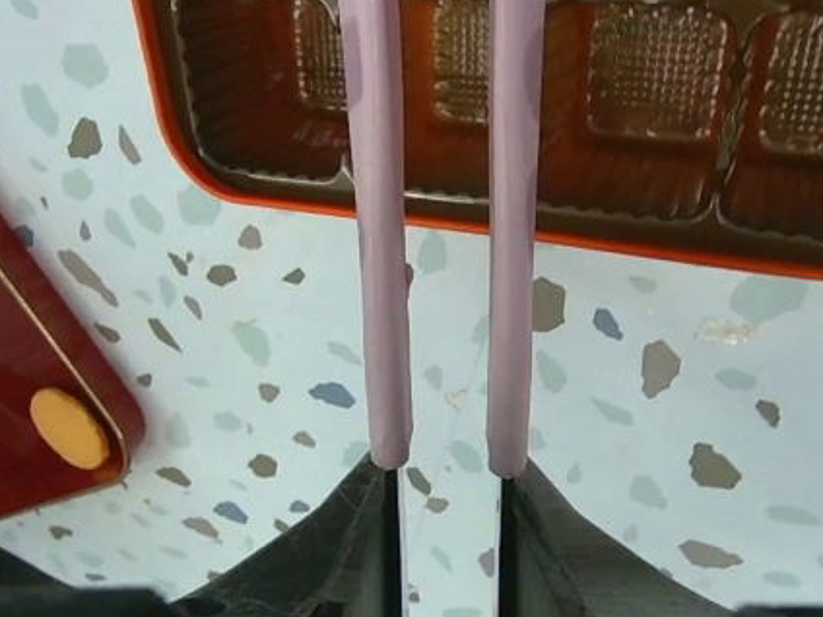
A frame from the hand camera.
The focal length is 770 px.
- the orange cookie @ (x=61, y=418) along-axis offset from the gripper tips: 12.6 cm
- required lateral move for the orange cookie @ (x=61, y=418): Left
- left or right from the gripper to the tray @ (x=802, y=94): Right
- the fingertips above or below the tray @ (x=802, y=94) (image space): Below
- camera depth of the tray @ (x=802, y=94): 18.1 cm
